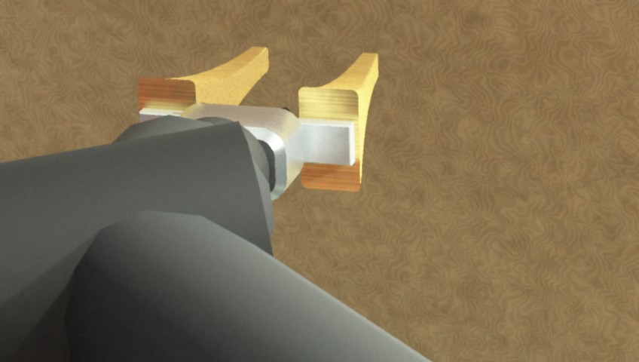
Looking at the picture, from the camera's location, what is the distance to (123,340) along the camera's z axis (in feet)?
2.502

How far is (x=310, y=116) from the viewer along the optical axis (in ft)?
3.186

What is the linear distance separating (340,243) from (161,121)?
0.420m

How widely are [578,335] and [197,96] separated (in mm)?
357

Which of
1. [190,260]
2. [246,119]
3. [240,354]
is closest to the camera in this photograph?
[240,354]

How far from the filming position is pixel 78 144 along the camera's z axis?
1339 mm

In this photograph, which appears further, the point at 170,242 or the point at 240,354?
the point at 170,242

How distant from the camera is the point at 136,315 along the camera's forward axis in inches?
29.92

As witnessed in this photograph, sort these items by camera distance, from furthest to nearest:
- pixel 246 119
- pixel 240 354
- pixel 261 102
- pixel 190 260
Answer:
1. pixel 261 102
2. pixel 246 119
3. pixel 190 260
4. pixel 240 354

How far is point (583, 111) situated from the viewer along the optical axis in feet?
3.758

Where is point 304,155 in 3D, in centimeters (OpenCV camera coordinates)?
(-0.6, -1.0, 97.1)

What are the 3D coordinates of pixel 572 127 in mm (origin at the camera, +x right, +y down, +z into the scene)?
(119, -25, 1157)

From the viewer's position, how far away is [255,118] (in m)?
0.951

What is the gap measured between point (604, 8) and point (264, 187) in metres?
0.261

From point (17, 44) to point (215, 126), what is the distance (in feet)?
1.569

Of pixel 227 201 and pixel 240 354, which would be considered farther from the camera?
pixel 227 201

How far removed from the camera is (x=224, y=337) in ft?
2.377

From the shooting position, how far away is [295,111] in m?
1.238

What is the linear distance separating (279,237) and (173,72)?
0.118 metres

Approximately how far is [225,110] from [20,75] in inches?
14.83

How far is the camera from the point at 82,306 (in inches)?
31.03

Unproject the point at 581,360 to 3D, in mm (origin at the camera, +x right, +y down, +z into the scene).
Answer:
(136, 94, 1283)
